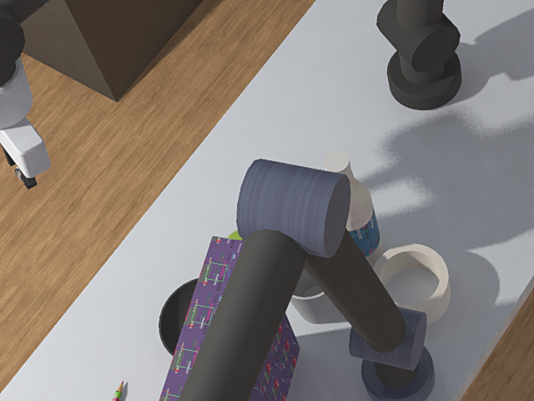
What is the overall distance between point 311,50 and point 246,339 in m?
0.924

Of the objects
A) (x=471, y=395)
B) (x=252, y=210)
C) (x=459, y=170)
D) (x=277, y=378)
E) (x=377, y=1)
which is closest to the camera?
(x=252, y=210)

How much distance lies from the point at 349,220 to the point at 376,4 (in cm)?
46.9

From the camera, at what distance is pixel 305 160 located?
1.736m

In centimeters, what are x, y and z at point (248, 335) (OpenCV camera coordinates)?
(-1.5, 10.6, 97.4)

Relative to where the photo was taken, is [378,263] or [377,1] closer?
[378,263]

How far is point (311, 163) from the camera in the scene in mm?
1732

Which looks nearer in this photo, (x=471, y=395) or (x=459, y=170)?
(x=459, y=170)

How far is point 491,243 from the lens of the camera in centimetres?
161.7

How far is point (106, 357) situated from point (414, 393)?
417 millimetres

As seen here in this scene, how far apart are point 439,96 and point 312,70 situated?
0.670 ft

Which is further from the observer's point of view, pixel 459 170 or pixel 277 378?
pixel 459 170

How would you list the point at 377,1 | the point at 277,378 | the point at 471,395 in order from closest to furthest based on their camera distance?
the point at 277,378, the point at 377,1, the point at 471,395

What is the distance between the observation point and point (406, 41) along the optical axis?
1.629m

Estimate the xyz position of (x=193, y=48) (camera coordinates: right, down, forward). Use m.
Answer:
(-0.159, -0.330, 2.696)

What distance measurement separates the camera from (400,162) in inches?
67.14

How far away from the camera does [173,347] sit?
63.34 inches

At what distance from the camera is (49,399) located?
162.4cm

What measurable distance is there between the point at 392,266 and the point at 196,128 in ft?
3.478

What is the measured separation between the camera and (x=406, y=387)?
1502mm

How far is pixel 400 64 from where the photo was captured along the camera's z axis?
1724mm

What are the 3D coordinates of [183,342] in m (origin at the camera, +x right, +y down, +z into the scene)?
(-0.088, 0.149, 1.305)

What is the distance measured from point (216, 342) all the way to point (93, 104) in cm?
175.5
